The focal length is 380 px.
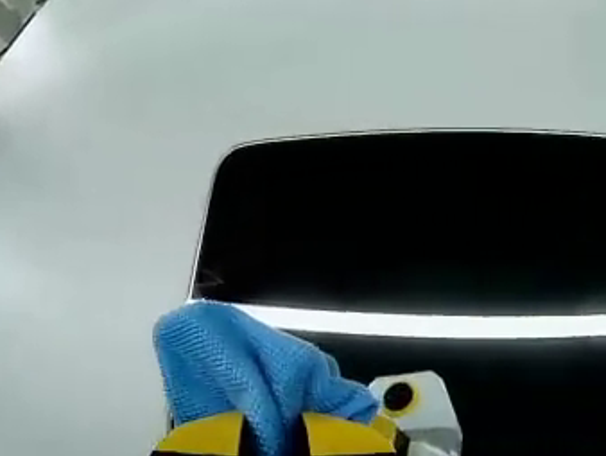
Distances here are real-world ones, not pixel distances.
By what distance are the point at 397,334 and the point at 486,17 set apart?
200mm

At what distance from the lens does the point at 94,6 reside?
1.254 feet

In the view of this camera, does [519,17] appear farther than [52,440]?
Yes

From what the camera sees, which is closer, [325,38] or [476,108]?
[476,108]

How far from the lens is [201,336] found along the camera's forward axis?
10.6 cm

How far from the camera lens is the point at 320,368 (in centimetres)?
10.9

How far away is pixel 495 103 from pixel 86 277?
0.755ft

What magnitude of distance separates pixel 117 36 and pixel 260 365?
0.336 meters

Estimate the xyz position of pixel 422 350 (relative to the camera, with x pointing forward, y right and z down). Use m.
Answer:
(0.124, 0.043, 0.042)

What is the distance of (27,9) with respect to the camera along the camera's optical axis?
2.362 metres

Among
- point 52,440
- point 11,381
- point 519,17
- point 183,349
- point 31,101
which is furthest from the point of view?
point 31,101

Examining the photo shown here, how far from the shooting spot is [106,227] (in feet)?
0.622

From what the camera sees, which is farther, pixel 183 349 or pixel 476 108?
pixel 476 108

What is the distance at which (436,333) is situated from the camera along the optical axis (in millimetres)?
125

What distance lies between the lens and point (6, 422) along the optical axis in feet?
0.501

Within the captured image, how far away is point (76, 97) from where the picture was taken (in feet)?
0.872

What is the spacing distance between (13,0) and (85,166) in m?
3.872

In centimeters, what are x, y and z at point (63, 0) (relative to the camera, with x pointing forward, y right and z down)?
(50.4, -42.4, -43.7)

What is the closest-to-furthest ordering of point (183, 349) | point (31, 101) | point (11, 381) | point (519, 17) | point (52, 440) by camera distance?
1. point (183, 349)
2. point (52, 440)
3. point (11, 381)
4. point (519, 17)
5. point (31, 101)

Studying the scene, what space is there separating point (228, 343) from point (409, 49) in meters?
0.180

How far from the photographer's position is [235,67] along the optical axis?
0.717 ft

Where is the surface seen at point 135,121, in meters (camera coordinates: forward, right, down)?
(0.223, -0.108, -0.072)

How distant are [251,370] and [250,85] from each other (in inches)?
6.42
